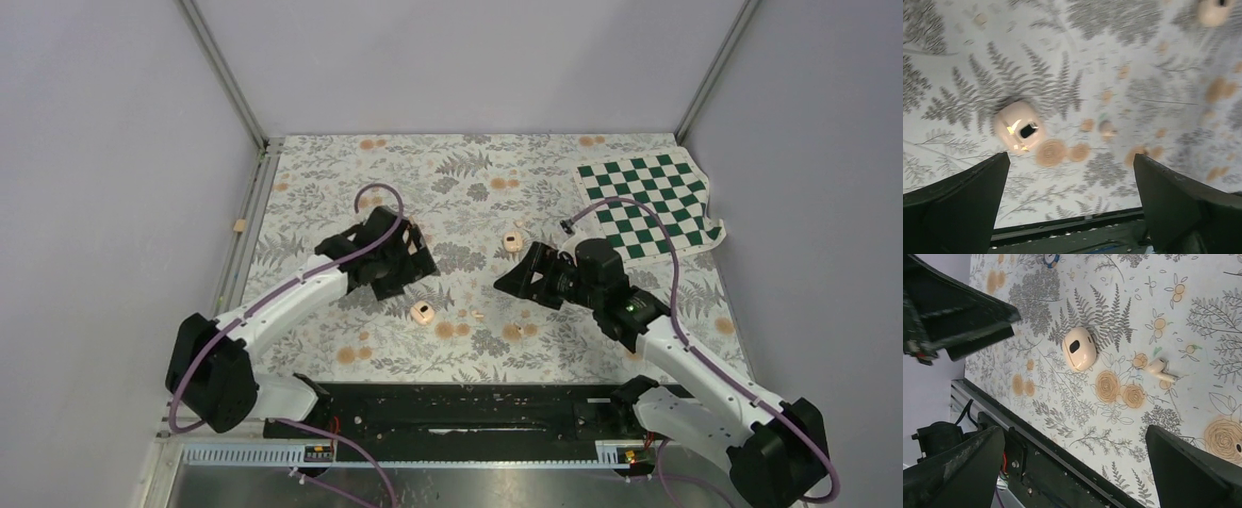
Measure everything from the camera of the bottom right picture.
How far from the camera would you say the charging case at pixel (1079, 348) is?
35.0 centimetres
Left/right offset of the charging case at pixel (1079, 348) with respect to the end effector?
right 0.5 centimetres
